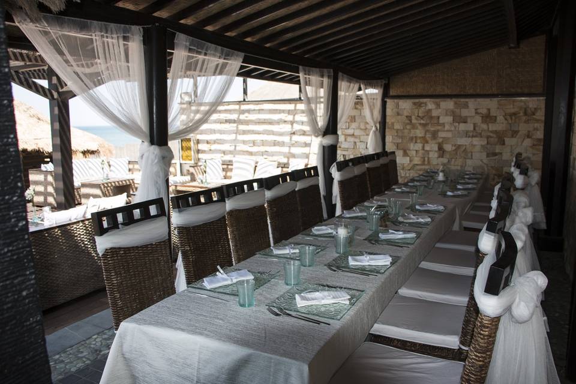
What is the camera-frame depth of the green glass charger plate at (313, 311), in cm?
181.0
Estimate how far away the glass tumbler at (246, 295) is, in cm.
179.4
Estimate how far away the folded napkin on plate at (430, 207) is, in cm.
380.5
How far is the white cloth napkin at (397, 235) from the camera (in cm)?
283.4
